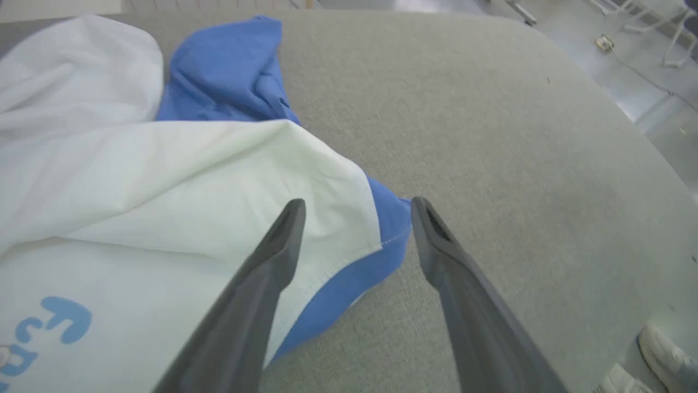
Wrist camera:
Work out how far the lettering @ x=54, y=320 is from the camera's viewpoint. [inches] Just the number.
4.9

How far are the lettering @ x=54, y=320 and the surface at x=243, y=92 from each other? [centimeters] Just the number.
16.8

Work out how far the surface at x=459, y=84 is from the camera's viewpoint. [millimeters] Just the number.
333

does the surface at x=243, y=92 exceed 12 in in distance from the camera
No

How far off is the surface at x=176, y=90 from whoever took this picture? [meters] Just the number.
0.202

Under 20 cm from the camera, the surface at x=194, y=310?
Yes

